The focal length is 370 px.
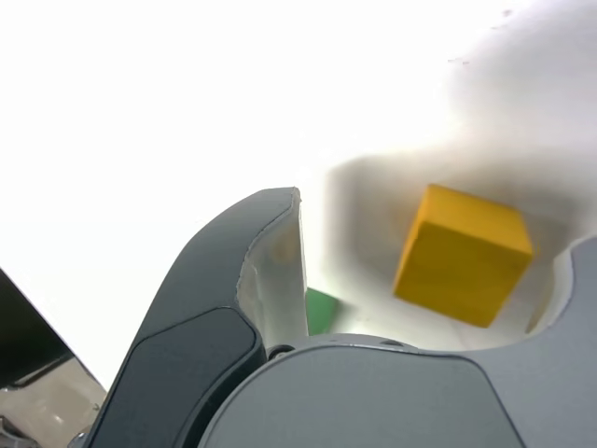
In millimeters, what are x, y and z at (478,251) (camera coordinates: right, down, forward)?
(68, 10, 135)

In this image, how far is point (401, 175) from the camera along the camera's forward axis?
0.17 meters

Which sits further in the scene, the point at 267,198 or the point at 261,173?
the point at 261,173

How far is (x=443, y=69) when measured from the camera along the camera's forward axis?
14.6 centimetres

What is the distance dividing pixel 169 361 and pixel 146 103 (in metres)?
0.18

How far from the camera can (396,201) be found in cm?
17.9

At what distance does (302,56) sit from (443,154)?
77 millimetres

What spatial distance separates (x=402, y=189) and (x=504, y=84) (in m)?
0.06

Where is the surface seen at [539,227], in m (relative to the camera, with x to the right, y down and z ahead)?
(0.109, 0.001, 0.161)

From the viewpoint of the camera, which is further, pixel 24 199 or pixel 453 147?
pixel 24 199

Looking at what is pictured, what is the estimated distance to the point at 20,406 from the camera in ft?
9.17

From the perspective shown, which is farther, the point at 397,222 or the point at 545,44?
the point at 397,222

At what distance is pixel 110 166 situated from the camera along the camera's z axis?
9.47 inches

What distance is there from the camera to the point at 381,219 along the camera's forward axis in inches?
7.37

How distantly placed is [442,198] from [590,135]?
0.06 m

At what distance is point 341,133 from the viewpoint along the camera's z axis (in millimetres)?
174

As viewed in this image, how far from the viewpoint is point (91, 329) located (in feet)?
1.15

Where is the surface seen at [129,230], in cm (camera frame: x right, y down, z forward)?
(-12.1, 0.4, 26.4)

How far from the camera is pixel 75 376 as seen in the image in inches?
95.08

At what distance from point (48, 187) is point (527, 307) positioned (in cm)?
32.7

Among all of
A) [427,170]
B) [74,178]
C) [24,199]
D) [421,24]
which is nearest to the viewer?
[421,24]

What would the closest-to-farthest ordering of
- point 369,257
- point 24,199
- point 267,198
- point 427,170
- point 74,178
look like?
point 267,198 → point 427,170 → point 369,257 → point 74,178 → point 24,199
